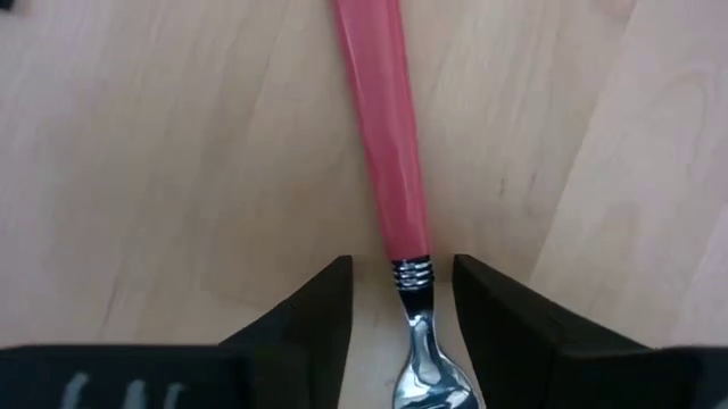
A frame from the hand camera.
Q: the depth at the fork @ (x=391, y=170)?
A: ~3.9 inches
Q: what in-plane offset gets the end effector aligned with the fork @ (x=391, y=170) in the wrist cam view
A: 0.1 inches to the left; 1.2 inches up
